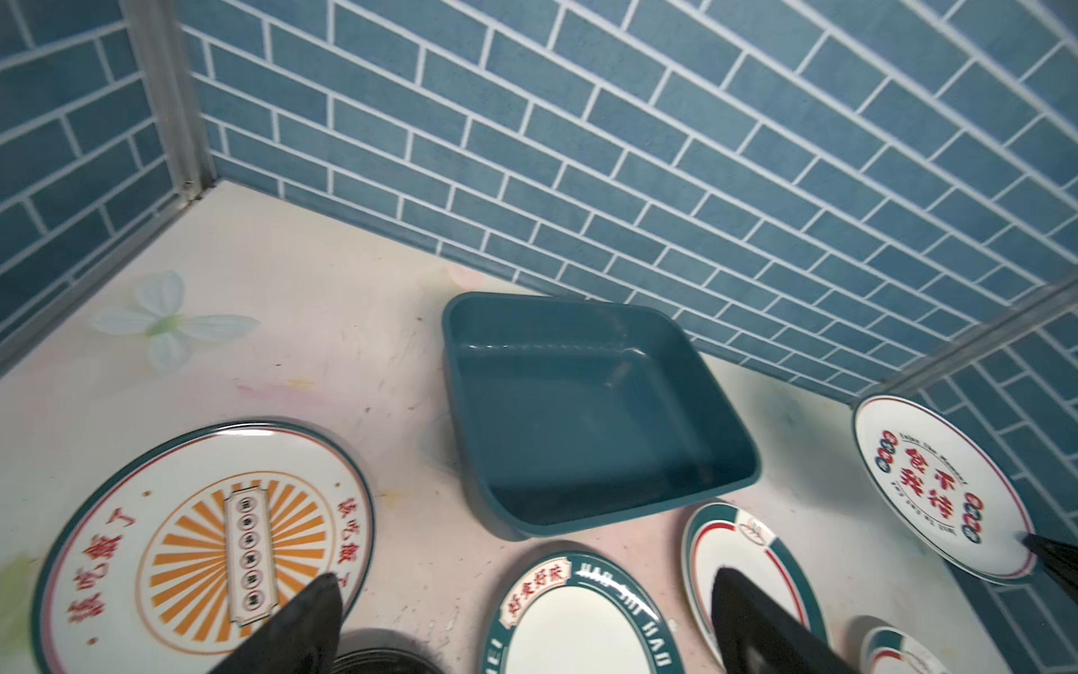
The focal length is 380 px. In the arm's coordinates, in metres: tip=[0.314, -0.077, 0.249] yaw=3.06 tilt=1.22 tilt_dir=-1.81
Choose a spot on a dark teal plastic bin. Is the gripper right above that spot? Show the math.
Dark teal plastic bin: at (596, 408)
Where the gripper would land: below the picture
Offset right in the picture ~ 0.200 m
Offset up in the picture ~ 0.255 m
Picture right, in the arm's axes = (cos(yaw), sin(yaw)) = (cos(3.06), sin(3.06)) = (-0.997, 0.082)
Picture up, in the arm's axes = (-sin(yaw), cos(yaw)) = (-0.082, -0.997)
Move = offset right * picture right + offset up * picture up = 0.200 * (-0.997, 0.082) + 0.255 * (-0.082, -0.997) = (-0.220, -0.238) m
Target = tip + move = (0.314, -0.077) + (-0.220, -0.238) = (0.094, -0.315) m
Distance to move = sqrt((-0.220)**2 + (-0.238)**2) = 0.324 m
Lined up (within 0.02 m)? 0.324 >= 0.02, so no
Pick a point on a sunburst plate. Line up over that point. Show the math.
Sunburst plate: at (203, 543)
Where the gripper would land: below the picture
Offset right in the picture ~ -0.140 m
Offset up in the picture ~ 0.068 m
Picture right, in the arm's axes = (cos(yaw), sin(yaw)) = (cos(3.06), sin(3.06)) = (-0.997, 0.082)
Picture up, in the arm's axes = (-sin(yaw), cos(yaw)) = (-0.082, -0.997)
Move = offset right * picture right + offset up * picture up = -0.140 * (-0.997, 0.082) + 0.068 * (-0.082, -0.997) = (0.134, -0.079) m
Target = tip + move = (0.314, -0.077) + (0.134, -0.079) = (0.448, -0.156) m
Distance to move = sqrt(0.134**2 + (-0.079)**2) = 0.156 m
Already lined up (within 0.02 m)? 0.156 >= 0.02, so no
